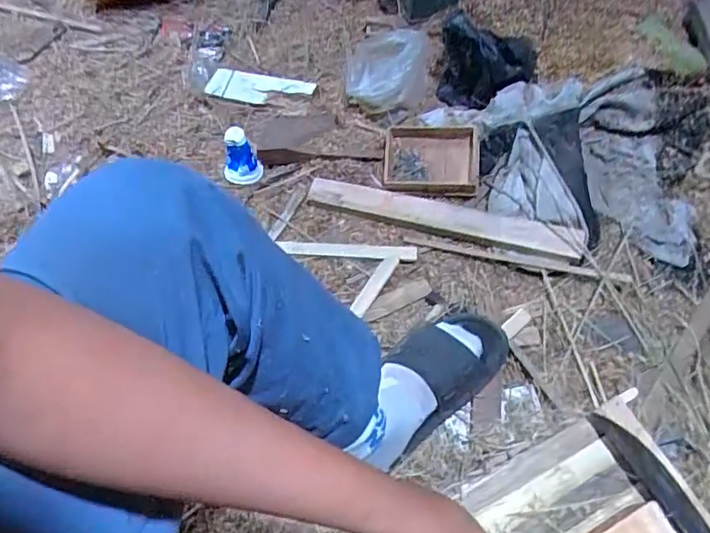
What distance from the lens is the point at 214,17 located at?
118.8cm

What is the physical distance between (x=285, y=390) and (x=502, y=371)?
1.370 feet

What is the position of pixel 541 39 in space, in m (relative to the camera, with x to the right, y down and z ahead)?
(0.368, -0.447, 1.062)

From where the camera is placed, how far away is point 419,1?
109.1cm

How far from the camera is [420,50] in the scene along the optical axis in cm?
102.8

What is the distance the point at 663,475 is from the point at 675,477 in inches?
0.95

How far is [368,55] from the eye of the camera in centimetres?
110.9

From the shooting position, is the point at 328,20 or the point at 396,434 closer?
the point at 396,434

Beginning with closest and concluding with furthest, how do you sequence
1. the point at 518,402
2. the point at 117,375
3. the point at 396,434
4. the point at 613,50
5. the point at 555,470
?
the point at 117,375 → the point at 555,470 → the point at 396,434 → the point at 518,402 → the point at 613,50

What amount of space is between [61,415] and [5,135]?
0.971 metres

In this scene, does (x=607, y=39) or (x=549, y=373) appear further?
(x=607, y=39)

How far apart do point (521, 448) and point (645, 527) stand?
0.115 meters

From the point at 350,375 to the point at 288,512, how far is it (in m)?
0.267

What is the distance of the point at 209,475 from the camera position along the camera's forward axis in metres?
0.285

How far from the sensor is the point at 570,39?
107.3 centimetres

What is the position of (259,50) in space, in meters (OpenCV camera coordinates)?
(-0.210, -0.471, 1.177)

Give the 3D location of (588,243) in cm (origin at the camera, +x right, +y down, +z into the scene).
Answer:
(36.8, -3.7, 84.8)

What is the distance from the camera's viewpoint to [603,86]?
3.158ft

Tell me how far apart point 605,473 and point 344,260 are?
0.520 m

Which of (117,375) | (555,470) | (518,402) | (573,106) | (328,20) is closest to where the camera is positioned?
(117,375)

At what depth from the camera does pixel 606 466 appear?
1.620ft

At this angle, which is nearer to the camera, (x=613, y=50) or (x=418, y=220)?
(x=418, y=220)

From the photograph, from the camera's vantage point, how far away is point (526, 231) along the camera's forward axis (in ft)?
2.896
